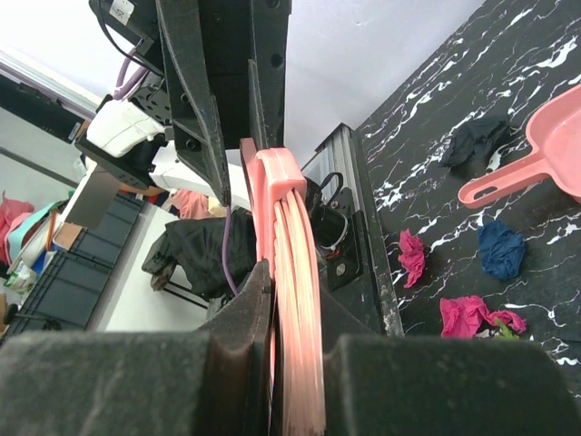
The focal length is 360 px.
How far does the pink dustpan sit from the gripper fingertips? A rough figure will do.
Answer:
365 mm
